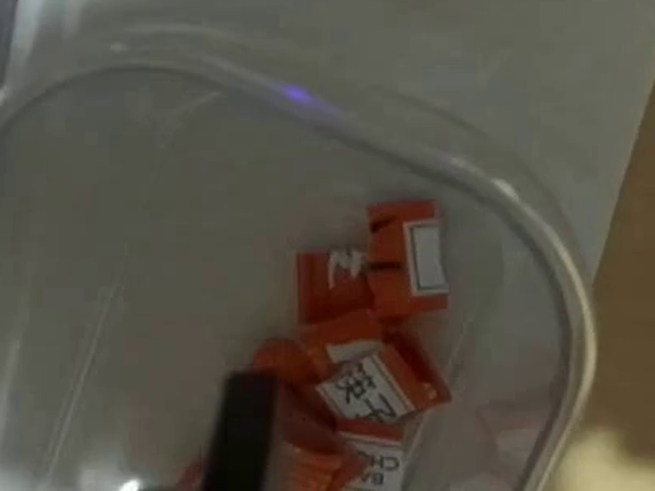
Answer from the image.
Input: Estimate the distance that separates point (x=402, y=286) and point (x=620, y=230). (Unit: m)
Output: Somewhere around 0.057 metres.
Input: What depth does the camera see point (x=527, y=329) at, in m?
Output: About 0.304 metres from the camera.
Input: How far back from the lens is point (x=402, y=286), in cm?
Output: Depth: 30.2 centimetres.
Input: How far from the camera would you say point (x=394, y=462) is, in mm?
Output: Its depth is about 315 millimetres.
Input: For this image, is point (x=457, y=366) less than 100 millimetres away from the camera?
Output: No.
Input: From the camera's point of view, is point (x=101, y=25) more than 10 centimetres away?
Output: Yes.
